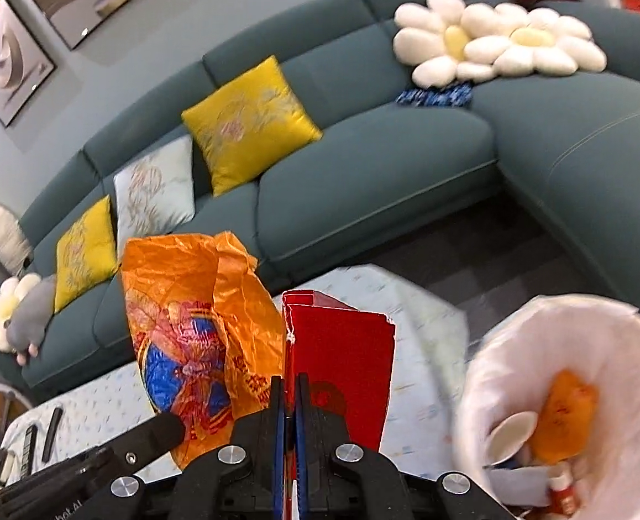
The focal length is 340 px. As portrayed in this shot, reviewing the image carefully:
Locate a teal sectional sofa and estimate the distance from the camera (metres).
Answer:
(371, 169), 0.840 metres

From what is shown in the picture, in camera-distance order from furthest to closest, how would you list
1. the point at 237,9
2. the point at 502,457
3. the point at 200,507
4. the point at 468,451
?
1. the point at 237,9
2. the point at 502,457
3. the point at 468,451
4. the point at 200,507

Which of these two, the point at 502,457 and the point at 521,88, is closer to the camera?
the point at 502,457

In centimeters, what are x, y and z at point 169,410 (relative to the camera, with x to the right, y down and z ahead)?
(-7.2, 7.2, 14.3)

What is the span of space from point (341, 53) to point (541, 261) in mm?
1008

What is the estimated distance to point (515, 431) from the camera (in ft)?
1.11

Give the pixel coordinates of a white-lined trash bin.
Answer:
(581, 429)

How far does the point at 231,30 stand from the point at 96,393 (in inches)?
56.23

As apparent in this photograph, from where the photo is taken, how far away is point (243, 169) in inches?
44.65

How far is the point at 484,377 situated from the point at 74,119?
1863 mm

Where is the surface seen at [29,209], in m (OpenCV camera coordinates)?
(-1.581, -0.347, 1.380)

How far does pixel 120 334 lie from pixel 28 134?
1323mm

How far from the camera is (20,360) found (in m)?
1.05

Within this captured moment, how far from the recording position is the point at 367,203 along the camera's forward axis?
2.717 ft

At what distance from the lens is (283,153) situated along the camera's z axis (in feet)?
3.61

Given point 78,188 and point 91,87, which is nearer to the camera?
point 91,87

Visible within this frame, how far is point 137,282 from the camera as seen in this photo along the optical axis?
164mm

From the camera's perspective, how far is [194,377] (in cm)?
15.4

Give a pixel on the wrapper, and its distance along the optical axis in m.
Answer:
(194, 340), 0.161 m

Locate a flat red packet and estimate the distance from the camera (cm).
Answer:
(343, 351), 12.2 cm

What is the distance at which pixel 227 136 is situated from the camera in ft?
3.65
